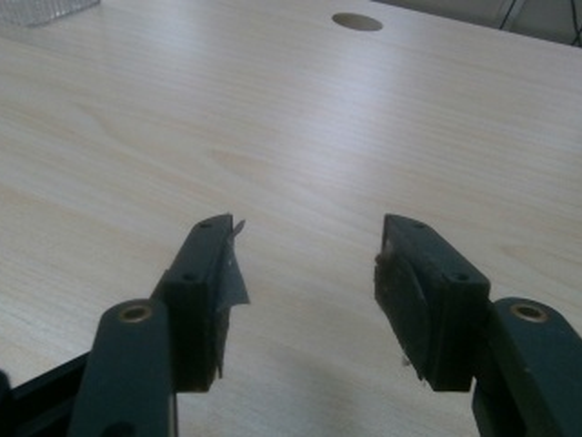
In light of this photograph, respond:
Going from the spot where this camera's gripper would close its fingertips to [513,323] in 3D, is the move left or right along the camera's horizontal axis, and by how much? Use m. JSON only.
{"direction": "right", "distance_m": 0.033}

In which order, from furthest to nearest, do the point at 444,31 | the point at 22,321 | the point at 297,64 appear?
the point at 444,31
the point at 297,64
the point at 22,321

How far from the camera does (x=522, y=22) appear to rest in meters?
1.320

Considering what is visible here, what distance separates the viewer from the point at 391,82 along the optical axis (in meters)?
0.294

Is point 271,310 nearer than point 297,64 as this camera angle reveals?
Yes

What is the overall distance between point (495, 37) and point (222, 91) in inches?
12.00

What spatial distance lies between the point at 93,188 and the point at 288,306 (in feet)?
0.339

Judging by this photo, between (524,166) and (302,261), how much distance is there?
15.9cm

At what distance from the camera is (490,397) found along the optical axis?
0.069m

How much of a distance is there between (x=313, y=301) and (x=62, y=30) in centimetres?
28.4

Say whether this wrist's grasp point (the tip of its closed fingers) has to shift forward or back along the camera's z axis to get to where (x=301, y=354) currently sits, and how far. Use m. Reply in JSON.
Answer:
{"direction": "forward", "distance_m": 0.020}

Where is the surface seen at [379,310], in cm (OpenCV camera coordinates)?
(3.3, 3.4, 15.0)

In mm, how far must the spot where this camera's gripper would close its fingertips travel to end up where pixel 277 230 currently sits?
61

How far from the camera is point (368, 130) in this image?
24.2cm

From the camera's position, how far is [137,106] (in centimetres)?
22.6

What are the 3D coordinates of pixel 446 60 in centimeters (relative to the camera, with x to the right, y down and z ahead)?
(13.1, -13.3, 34.0)

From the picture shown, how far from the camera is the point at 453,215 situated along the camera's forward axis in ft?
0.642

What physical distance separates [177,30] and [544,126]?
0.282m

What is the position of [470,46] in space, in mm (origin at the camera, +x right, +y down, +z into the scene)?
(165, -159, 372)

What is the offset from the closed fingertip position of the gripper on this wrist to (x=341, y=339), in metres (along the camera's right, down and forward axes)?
(0.014, 0.036, 0.027)

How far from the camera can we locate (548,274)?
177mm

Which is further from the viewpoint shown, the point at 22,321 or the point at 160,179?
the point at 160,179

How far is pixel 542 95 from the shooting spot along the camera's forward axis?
12.35 inches

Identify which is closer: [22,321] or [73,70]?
[22,321]

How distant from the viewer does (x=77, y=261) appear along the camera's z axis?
14.6 cm

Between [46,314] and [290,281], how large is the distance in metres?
0.086

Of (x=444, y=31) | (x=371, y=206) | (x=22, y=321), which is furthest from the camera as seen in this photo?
(x=444, y=31)
